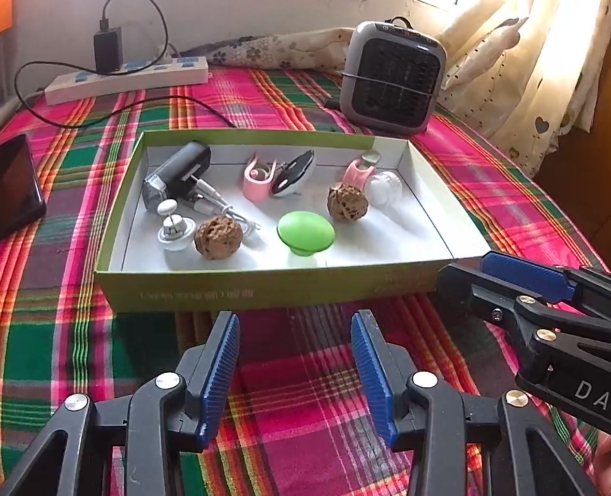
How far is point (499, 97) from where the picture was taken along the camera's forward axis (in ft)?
2.092

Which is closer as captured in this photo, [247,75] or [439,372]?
[439,372]

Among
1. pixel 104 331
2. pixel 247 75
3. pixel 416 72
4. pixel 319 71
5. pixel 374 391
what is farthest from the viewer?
pixel 319 71

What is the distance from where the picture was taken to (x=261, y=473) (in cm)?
11.7

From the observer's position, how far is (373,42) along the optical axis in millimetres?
295

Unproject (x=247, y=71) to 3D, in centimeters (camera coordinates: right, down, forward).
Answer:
(-9.5, -29.2, 46.6)

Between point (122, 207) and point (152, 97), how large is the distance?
0.842 feet

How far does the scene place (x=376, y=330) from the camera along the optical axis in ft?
0.340

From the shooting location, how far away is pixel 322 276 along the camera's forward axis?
162mm

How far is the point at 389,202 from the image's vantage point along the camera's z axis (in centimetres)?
25.2

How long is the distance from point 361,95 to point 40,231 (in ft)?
1.151

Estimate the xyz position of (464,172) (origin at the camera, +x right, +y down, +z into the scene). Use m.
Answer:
(0.195, -0.091, 0.348)

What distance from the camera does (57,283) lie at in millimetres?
156

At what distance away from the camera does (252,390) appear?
0.473ft

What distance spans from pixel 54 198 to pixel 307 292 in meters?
0.221

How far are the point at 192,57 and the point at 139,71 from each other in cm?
9.9

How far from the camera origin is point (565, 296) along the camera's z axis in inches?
4.85

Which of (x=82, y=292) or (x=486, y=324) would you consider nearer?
(x=82, y=292)

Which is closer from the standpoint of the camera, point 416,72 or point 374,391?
point 374,391

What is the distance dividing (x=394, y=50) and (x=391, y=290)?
273 millimetres

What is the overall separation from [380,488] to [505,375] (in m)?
0.112

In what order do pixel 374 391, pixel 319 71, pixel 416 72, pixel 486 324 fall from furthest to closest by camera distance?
pixel 319 71 → pixel 416 72 → pixel 486 324 → pixel 374 391

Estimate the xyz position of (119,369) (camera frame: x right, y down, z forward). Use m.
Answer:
(-0.094, 0.063, 0.134)
